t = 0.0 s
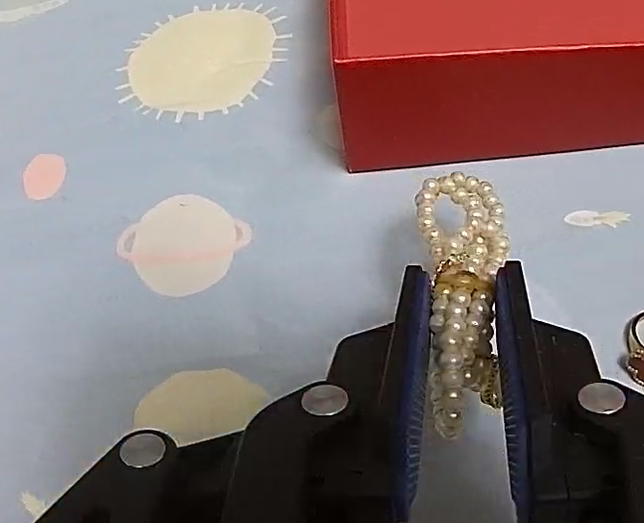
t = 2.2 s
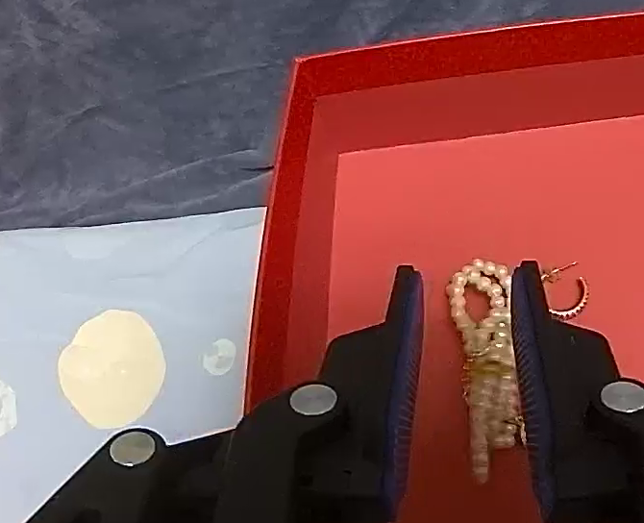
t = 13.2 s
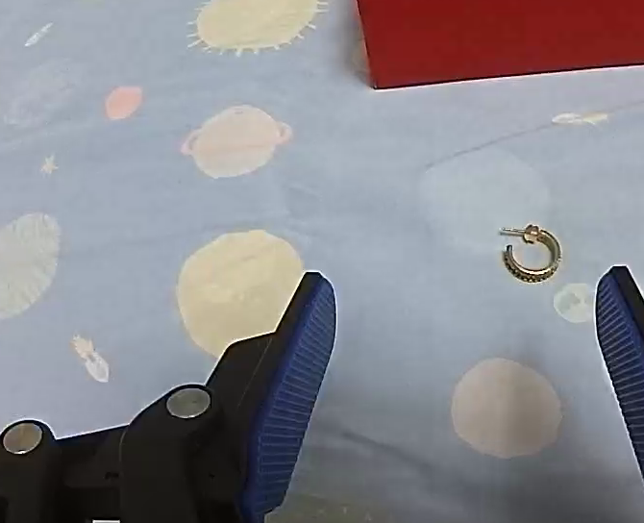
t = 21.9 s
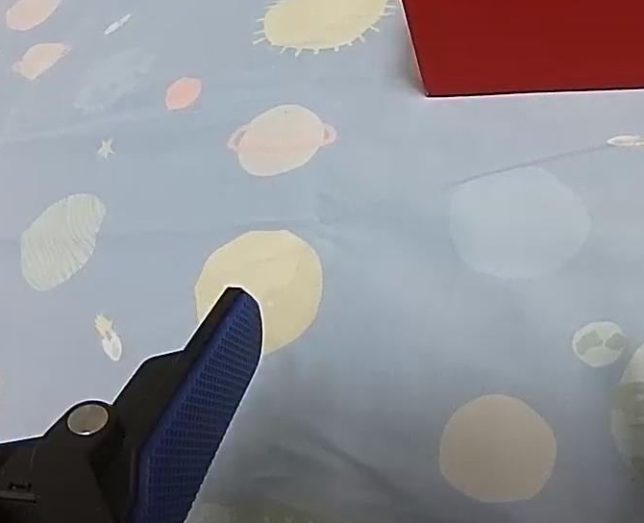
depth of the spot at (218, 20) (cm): 29.2
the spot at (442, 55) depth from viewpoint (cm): 19.6
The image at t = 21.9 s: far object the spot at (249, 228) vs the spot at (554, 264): spot at (249, 228)
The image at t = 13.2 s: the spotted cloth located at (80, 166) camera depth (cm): 24.0
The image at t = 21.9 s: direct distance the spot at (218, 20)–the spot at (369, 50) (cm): 9.7
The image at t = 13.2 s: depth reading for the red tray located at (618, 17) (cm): 18.5
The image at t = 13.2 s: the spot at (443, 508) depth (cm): 14.8
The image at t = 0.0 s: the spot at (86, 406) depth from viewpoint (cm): 16.7
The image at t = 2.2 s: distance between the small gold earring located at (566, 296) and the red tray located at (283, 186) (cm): 9.2
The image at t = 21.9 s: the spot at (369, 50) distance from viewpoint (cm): 24.1
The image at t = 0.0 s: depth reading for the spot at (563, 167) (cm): 18.4
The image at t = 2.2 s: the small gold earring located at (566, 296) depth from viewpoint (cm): 17.4
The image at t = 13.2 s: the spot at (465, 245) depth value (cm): 18.5
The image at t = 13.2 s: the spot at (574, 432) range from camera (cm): 14.9
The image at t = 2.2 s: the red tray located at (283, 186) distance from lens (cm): 17.2
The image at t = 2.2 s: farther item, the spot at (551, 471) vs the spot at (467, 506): spot at (467, 506)
